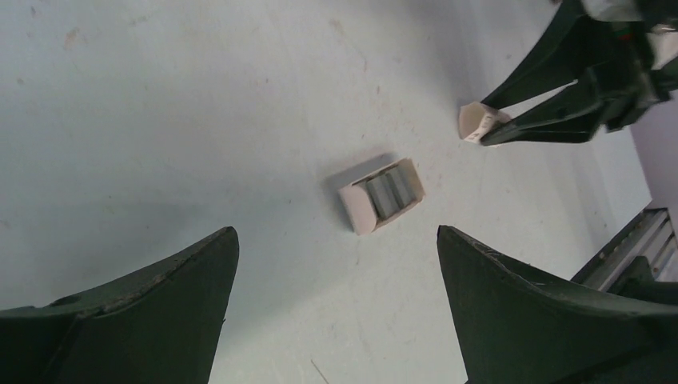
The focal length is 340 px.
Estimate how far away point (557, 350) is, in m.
0.068
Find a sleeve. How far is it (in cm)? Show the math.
Pixel: (476, 122)
Endpoints: (467, 104), (488, 131)
Size in the image = √((488 − 467)² + (131 − 104)²) = 34 px
Real size ≈ 2.9 cm
Distance from the camera = focal length × real size / size in the image = 340 × 2.9 / 34 = 29.0 cm
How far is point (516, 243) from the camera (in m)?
0.315
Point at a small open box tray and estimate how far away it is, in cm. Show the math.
Pixel: (356, 211)
Endpoints: (372, 173), (395, 219)
Size in the image = √((395 − 372)² + (219 − 173)²) = 51 px
Real size ≈ 3.3 cm
Distance from the camera = focal length × real size / size in the image = 340 × 3.3 / 51 = 22.0 cm
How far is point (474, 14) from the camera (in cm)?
35.1
